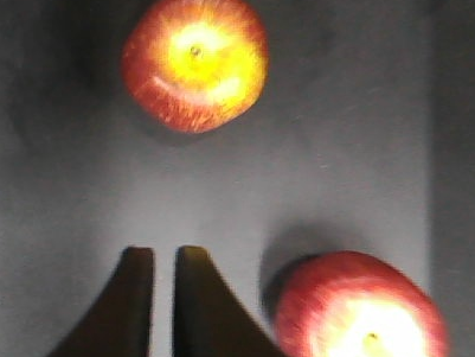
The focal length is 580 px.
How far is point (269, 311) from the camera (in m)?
0.354
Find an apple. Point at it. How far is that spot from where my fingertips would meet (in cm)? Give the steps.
Where the fingertips would meet: at (166, 292), depth ≈ 12.0 cm
Apple: at (196, 52), depth ≈ 29.2 cm
Ahead = object depth − fingertip depth = 29.2 − 12.0 = 17.2 cm
Right of the fingertips ≈ 1.5 cm
Down from the fingertips ≈ -7.7 cm
Straight-line distance = √(ahead² + right² + down²) = √(17.2² + 1.5² + (-7.7)²) = 18.9 cm
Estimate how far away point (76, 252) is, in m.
0.358
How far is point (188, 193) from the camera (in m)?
0.362
